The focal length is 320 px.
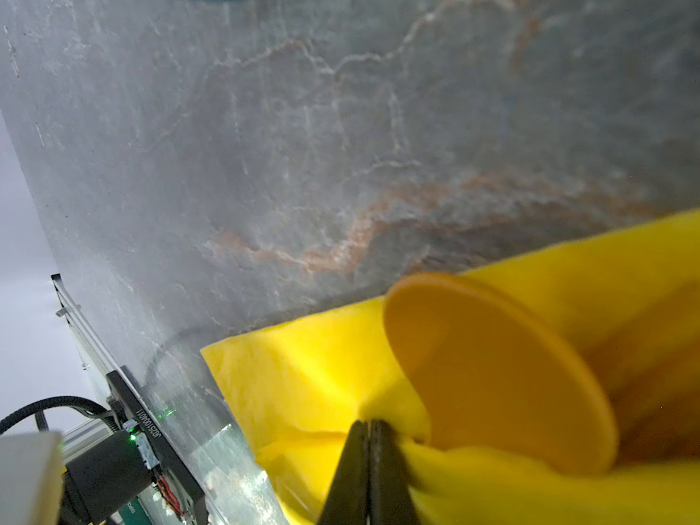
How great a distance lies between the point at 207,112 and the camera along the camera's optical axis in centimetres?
10.7

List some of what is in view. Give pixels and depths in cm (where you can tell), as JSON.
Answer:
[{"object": "orange spoon bowl", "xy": [497, 377]}, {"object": "napkin", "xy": [311, 377], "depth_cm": 10.9}]

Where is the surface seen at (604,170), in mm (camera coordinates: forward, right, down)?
(45, 38, -13)

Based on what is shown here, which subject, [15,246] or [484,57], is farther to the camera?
[15,246]

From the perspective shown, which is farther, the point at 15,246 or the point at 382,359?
the point at 15,246

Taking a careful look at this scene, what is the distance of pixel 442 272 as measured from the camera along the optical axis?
0.07 metres

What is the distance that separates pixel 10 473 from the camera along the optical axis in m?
0.07

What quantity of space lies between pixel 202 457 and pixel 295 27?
0.912ft

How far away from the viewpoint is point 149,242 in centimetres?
18.2

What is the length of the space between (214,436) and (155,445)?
6.62 inches

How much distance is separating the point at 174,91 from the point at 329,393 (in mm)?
113

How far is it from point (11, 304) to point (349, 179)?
648 millimetres

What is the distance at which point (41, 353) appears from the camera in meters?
0.54

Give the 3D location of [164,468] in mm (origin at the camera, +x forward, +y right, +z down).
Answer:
(324, -181, 189)

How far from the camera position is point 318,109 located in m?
0.08

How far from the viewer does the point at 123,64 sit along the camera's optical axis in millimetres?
137

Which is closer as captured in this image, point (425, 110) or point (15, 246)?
point (425, 110)

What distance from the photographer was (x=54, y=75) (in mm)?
203
